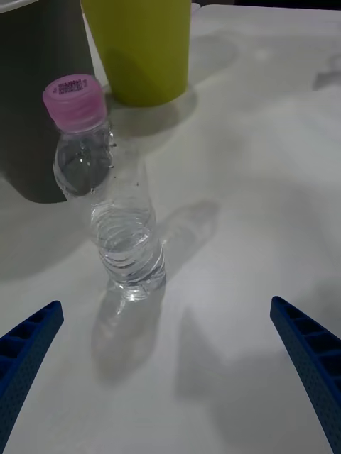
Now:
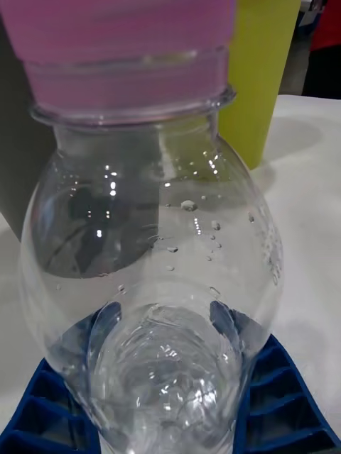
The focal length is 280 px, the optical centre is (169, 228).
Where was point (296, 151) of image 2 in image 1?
[216, 72]
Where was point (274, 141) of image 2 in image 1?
[199, 63]
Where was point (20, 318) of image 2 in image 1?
[30, 233]
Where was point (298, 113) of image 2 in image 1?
[222, 28]
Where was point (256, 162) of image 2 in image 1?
[182, 88]
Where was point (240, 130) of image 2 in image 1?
[163, 64]
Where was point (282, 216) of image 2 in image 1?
[201, 133]
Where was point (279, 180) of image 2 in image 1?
[201, 102]
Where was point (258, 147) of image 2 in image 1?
[181, 76]
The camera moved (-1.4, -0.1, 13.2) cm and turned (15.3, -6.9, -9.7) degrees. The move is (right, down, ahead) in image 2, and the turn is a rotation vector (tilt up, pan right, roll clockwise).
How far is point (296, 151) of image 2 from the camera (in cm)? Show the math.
In image 1: (216, 72)
Lens distortion: small
Without the rotation = (216, 72) rotated by (-15.3, 6.9, 9.7) degrees = (263, 167)
Parallax in x = 263 - 296 = -33 px
Pixels from centre = 263 - 169 = 94 px
Depth = (focal length * move right - pixels from centre * move ahead) / parallax = (280 * (-1.4) - 94 * 13.2) / (-33) = (-392 - 1240.8) / (-33) = -1632.8 / (-33) = 49.5 cm
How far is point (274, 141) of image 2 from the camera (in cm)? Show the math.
In image 1: (199, 63)
Lens distortion: small
Without the rotation = (199, 63) rotated by (-15.3, 6.9, 9.7) degrees = (248, 158)
Parallax in x = 248 - 274 = -26 px
Pixels from centre = 248 - 169 = 79 px
Depth = (focal length * move right - pixels from centre * move ahead) / parallax = (280 * (-1.4) - 79 * 13.2) / (-26) = (-392 - 1042.8) / (-26) = -1434.8 / (-26) = 55.2 cm
